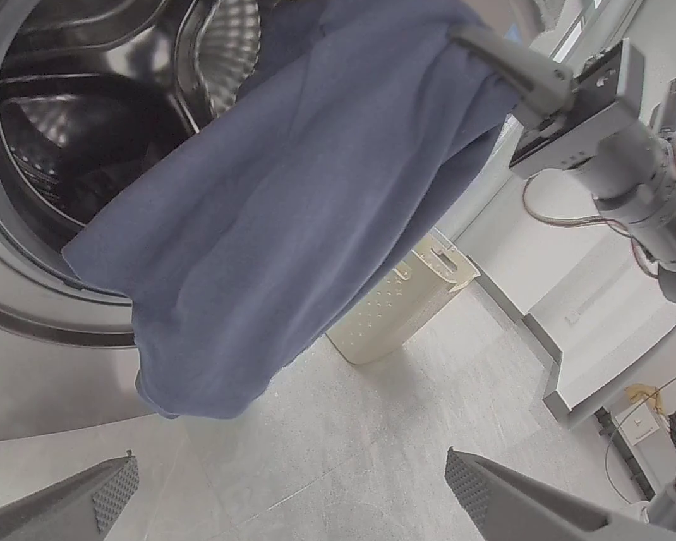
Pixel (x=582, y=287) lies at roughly 84.1 inches from the camera.
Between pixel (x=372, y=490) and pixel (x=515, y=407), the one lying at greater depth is pixel (x=515, y=407).
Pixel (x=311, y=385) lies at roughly 29.2 inches from the camera.
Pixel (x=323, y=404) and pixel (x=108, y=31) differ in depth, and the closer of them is pixel (x=108, y=31).
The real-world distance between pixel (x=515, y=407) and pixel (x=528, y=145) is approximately 58.9 inches.
